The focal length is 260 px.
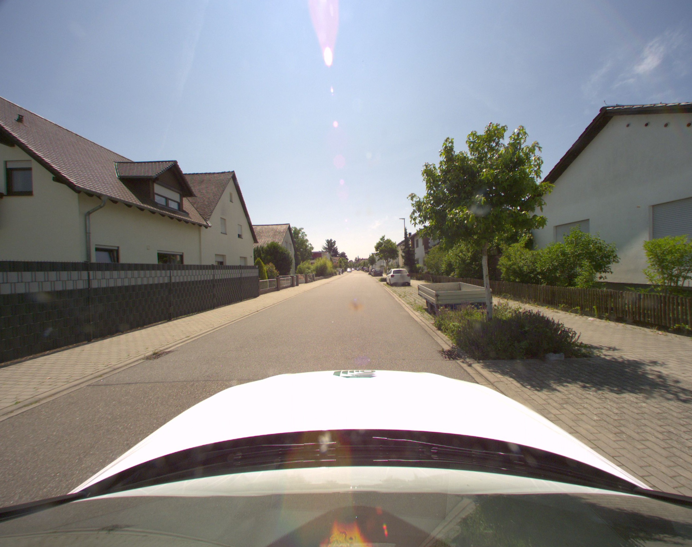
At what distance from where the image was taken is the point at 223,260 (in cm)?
1906

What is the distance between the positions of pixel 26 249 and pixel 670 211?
20.7 meters

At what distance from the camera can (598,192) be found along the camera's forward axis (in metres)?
9.91

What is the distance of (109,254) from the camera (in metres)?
10.3

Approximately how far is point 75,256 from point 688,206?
19029mm

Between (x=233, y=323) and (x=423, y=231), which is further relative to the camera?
(x=233, y=323)

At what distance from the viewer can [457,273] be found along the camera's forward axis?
18.8 metres

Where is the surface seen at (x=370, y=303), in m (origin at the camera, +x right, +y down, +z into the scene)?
(0.88, 1.38, 11.62)

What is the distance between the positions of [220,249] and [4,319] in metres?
14.2

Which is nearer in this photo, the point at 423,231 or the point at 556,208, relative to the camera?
the point at 423,231

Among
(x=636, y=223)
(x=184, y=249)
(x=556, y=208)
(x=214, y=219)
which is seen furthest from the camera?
(x=214, y=219)

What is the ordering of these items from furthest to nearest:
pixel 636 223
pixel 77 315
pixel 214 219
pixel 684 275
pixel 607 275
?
pixel 214 219
pixel 607 275
pixel 636 223
pixel 684 275
pixel 77 315

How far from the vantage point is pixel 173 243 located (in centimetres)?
1356

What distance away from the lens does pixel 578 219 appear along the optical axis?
35.6ft

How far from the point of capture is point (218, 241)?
18076mm

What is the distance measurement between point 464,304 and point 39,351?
9.47 meters

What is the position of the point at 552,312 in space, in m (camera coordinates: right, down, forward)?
(6.07, 1.20, 7.78)

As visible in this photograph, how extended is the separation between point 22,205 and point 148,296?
19.8 feet

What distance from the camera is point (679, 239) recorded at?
6.30 m

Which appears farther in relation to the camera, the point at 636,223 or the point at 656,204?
the point at 636,223

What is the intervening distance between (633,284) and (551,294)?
2980mm

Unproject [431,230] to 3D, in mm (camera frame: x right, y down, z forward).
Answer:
(1941, -986, 6215)

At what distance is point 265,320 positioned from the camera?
8130 mm
